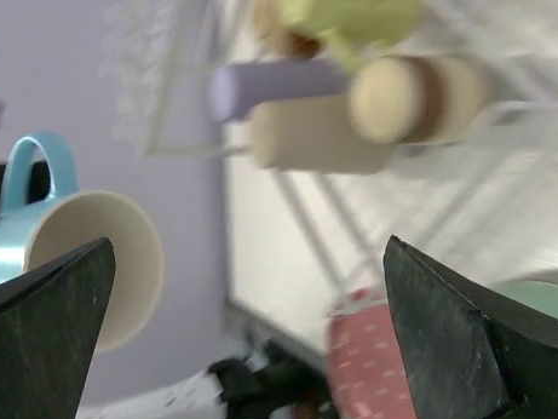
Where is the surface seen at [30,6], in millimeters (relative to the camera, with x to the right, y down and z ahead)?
(-418, -341, 767)

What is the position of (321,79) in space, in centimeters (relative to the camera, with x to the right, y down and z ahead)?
(4.6, -14.4, 52.1)

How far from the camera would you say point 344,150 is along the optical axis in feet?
1.505

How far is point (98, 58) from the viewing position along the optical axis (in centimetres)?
82.9

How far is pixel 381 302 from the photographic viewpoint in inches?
22.11

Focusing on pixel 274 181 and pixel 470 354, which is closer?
pixel 470 354

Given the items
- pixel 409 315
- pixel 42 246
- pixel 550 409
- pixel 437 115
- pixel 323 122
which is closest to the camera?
pixel 550 409

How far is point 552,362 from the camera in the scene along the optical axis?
64 millimetres

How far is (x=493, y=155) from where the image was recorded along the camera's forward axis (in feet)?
1.400

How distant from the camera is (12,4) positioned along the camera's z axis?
2.470ft

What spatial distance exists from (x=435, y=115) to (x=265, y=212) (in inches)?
19.28

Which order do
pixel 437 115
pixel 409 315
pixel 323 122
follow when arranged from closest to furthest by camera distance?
pixel 409 315 → pixel 437 115 → pixel 323 122

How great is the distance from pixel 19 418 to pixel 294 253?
0.656 m

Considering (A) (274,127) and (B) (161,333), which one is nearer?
(A) (274,127)

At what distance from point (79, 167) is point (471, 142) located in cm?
66.0

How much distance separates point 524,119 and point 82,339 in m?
0.390

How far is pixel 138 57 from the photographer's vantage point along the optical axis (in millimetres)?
857

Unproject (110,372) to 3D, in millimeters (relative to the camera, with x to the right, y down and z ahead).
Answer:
(-319, 307, 895)

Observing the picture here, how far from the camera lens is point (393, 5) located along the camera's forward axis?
15.79 inches

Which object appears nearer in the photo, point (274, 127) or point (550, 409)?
point (550, 409)

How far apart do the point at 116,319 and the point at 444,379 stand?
0.195 meters

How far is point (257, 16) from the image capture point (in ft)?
1.812

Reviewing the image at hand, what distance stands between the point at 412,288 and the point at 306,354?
2.096ft
